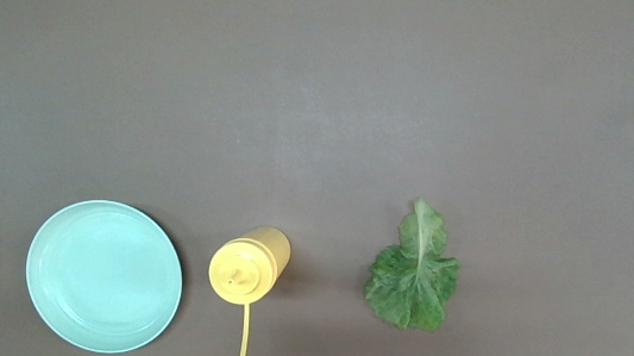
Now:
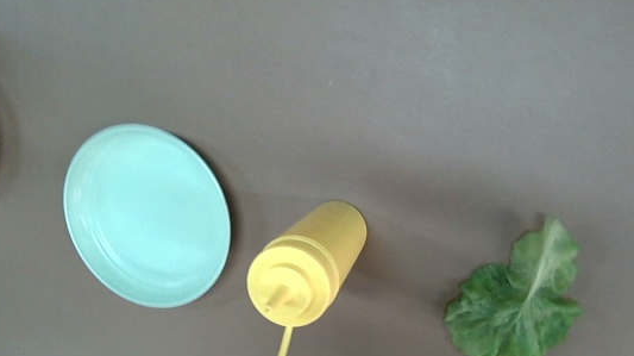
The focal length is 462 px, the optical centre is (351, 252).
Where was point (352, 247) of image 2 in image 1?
[281, 251]
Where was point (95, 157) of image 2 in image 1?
[52, 236]
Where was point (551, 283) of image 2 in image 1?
[431, 248]
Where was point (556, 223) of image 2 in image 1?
[420, 201]
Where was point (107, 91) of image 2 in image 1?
[55, 181]
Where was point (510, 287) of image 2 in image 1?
[405, 259]
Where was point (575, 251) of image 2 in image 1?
[440, 220]
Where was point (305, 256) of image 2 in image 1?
[249, 247]
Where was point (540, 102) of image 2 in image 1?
[389, 125]
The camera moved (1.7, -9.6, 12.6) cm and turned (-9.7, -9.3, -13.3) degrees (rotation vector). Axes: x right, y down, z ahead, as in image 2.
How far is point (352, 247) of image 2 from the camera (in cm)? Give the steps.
In image 1: (281, 251)
Lens distortion: small
Corrected for the turn = (281, 251) rotated by (9.7, 9.3, 13.3) degrees = (367, 165)
Shift in y = 165 - 247 = -82 px
Pixels from centre = 165 - 252 = -87 px
Depth = (focal length · move down - pixels from centre · move ahead) / shift = (462 · (-9.6) - (-87) · 12.6) / (-82) = (-4435.2 - (-1096.2)) / (-82) = -3339 / (-82) = 40.7 cm
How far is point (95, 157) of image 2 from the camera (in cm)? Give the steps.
In image 1: (52, 236)
Lens distortion: small
Corrected for the turn = (52, 236) rotated by (9.7, 9.3, 13.3) degrees = (161, 105)
Shift in x = 161 - 95 = 66 px
Pixels from centre = 161 - 351 = -190 px
Depth = (focal length · move right - pixels from centre · move ahead) / shift = (462 · 1.7 - (-190) · 12.6) / 66 = (785.4 - (-2394)) / 66 = 3179.4 / 66 = 48.2 cm
